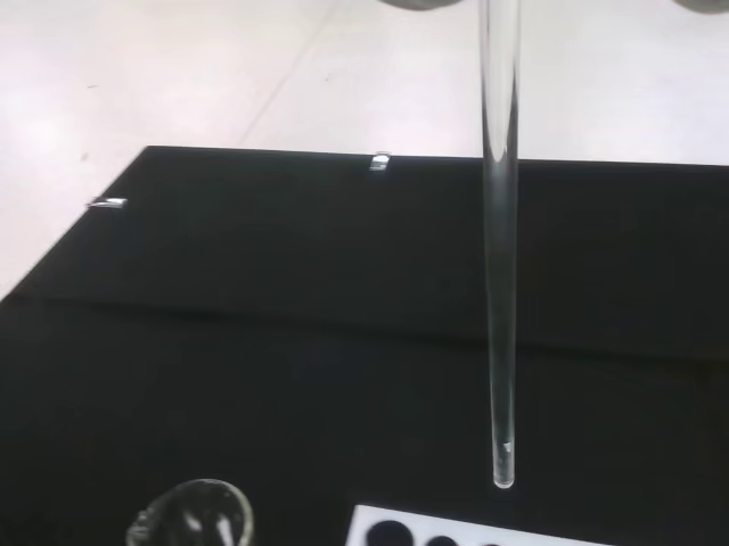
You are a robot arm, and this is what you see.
The depth offset of the spot at (254, 82) relative to the spot at (340, 292) is 2050mm.
The spot at (254, 82) and the spot at (165, 228) are 2071mm apart.
The spot at (360, 185) and the spot at (2, 523) differ in depth, and the closer of them is the spot at (2, 523).
The camera is separated from the spot at (72, 399) by 617mm.
Comparing how far the spot at (165, 228) and the spot at (679, 109) are from the camera, the nearer is the spot at (165, 228).
The spot at (360, 185) lies at a distance from the spot at (340, 292) of about 209mm.
